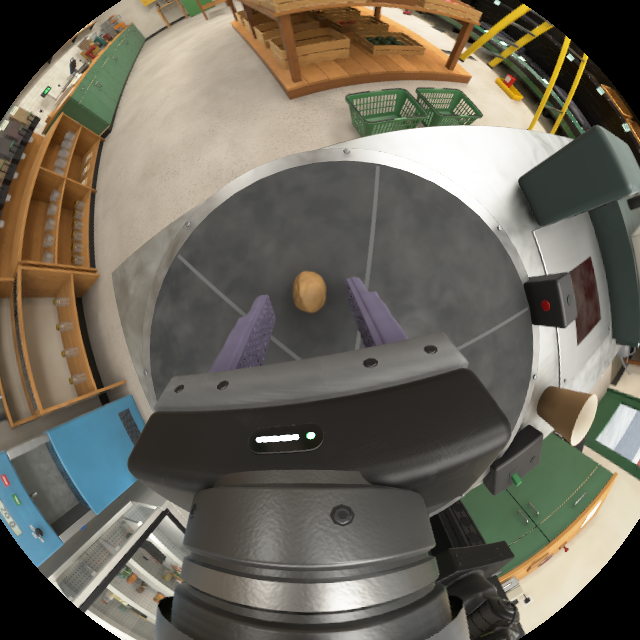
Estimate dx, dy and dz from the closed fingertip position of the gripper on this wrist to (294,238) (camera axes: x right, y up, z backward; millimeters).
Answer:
(-17, 64, -30)

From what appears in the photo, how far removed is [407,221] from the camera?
0.206m

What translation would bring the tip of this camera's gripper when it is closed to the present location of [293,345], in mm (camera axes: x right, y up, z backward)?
(-17, -42, -37)

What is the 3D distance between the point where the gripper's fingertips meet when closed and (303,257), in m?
0.055

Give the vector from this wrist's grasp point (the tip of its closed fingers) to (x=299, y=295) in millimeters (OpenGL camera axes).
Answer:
(-9, 4, -4)

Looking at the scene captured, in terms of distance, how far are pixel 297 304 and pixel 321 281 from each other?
0.095 feet

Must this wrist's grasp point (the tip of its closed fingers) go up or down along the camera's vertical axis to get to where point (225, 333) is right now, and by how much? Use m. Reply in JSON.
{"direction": "down", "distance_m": 0.031}

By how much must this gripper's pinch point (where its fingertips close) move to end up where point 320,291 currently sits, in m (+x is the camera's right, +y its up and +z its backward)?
(0.009, 0.007, -0.006)

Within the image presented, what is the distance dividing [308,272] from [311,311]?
35 millimetres

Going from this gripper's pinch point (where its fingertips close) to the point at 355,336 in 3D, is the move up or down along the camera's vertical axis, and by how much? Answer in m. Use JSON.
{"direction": "down", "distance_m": 0.033}

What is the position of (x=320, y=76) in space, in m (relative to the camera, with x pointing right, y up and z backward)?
(0.004, 1.735, -0.942)

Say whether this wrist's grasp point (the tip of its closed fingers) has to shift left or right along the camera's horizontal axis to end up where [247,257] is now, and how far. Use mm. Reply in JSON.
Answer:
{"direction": "left", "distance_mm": 66}

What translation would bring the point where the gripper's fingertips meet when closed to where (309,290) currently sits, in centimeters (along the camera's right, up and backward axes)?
(0.0, 0.8, -0.3)

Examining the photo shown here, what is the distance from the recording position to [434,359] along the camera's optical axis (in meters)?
0.063

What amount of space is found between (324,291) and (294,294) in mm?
26

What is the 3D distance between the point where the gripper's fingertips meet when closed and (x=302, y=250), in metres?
0.060

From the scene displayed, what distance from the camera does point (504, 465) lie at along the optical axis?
0.207m

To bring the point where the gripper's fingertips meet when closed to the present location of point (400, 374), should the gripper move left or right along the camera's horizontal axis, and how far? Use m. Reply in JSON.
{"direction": "right", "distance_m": 0.032}

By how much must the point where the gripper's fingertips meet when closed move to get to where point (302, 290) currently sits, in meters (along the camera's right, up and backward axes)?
(-0.006, 0.008, -0.003)

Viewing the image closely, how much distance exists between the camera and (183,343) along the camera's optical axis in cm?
23.0
